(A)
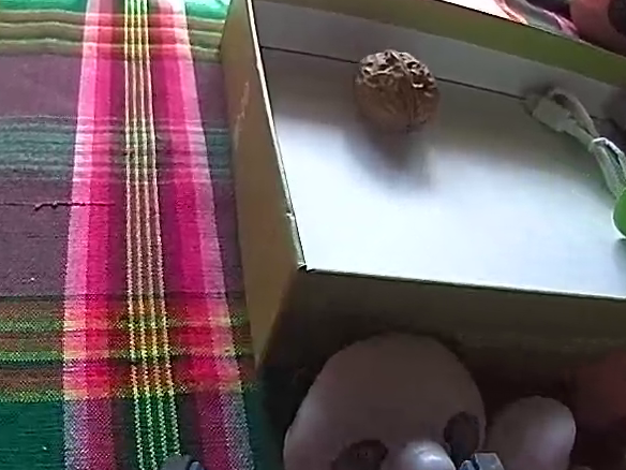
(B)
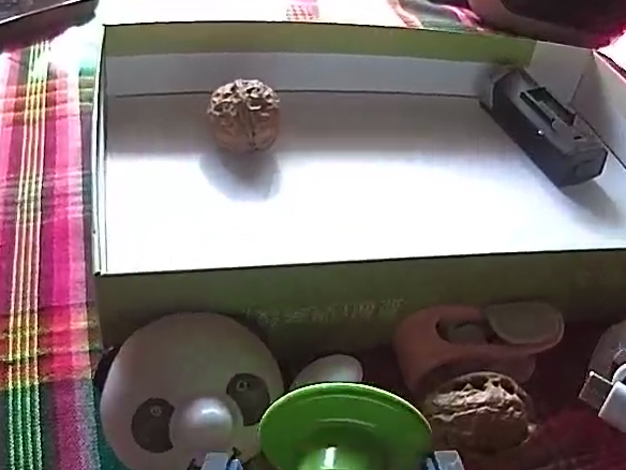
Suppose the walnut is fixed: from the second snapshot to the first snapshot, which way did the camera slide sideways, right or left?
left
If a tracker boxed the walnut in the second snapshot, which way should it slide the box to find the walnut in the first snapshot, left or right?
right
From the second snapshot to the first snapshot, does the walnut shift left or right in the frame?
right
